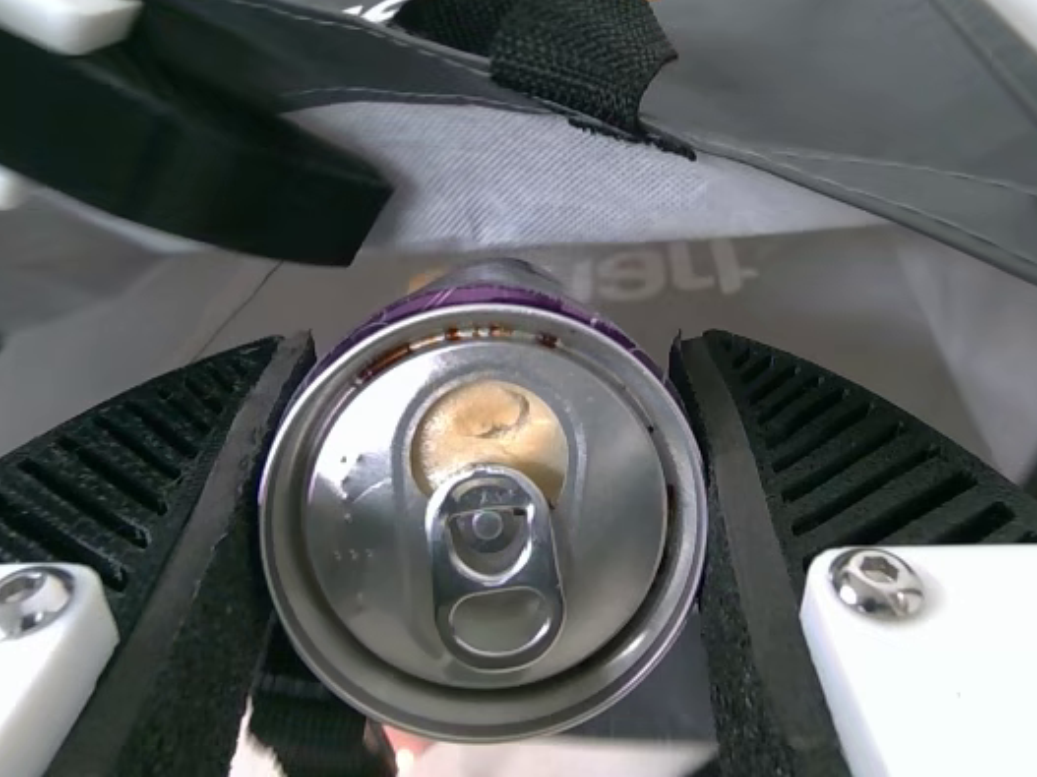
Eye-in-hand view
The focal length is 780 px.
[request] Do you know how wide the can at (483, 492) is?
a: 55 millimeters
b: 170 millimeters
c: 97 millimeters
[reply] a
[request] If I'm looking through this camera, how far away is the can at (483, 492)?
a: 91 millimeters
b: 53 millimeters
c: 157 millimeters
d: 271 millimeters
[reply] a
